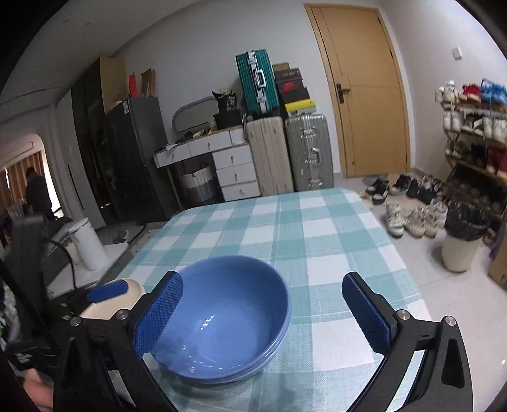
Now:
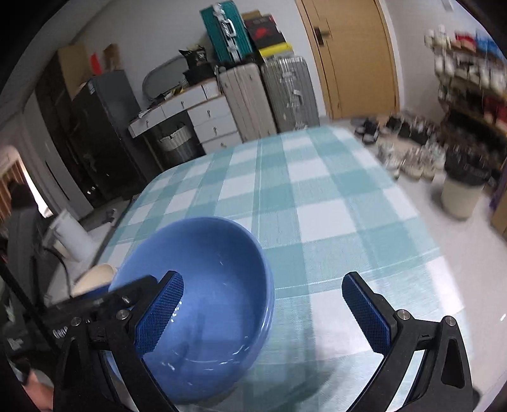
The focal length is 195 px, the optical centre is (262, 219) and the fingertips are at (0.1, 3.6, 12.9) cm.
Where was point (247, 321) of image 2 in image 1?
[262, 336]
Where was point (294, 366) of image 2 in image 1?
[296, 375]
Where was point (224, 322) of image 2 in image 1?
[243, 337]
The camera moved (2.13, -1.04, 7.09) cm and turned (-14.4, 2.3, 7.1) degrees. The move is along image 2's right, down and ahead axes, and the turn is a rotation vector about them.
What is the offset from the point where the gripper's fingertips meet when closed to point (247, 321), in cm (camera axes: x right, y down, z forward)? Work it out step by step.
In image 1: (262, 336)
Lens distortion: too large to triangulate
Depth by eye ≈ 17.8 cm
Right of the camera ≈ -1.5 cm
Down from the camera ≈ 10.4 cm
From the fingertips = (right, down, depth) - fingertips = (-1.5, 10.4, 17.8) - (0.1, 3.6, 12.9) = (-1.6, 6.8, 4.9) cm
Between the fingers? no
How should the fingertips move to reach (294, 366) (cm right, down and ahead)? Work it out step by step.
In image 1: (296, 375)
Lens distortion: too large to triangulate
Depth by eye ≈ 14.7 cm
Right of the camera ≈ 3.1 cm
Down from the camera ≈ 14.1 cm
From the fingertips = (right, down, depth) - fingertips = (3.1, 14.1, 14.7) - (0.1, 3.6, 12.9) = (3.0, 10.5, 1.8) cm
Between the fingers? no
